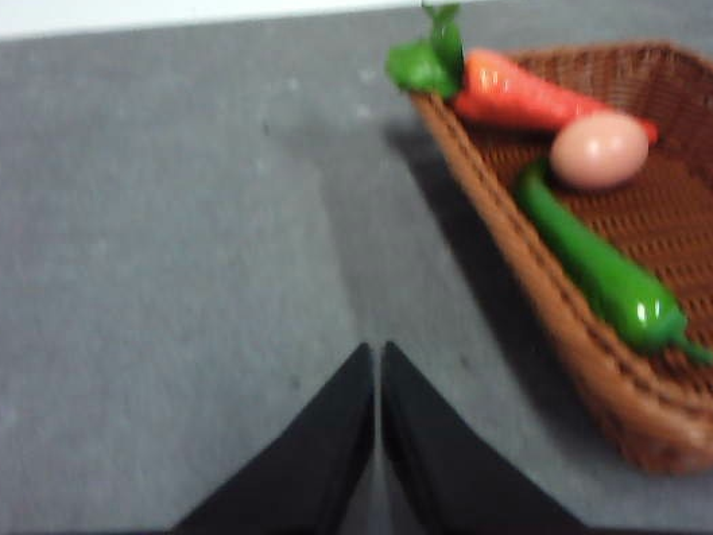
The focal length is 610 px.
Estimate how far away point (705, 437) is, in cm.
16.9
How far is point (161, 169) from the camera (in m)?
0.435
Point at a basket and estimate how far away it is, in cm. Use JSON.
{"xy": [639, 407], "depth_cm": 17.9}
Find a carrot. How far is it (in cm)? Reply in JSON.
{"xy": [529, 97], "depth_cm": 37.1}
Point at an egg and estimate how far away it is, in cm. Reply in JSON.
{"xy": [597, 150], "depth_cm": 34.6}
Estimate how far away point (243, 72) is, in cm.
58.2
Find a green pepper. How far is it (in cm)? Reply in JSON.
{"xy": [597, 264], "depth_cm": 27.0}
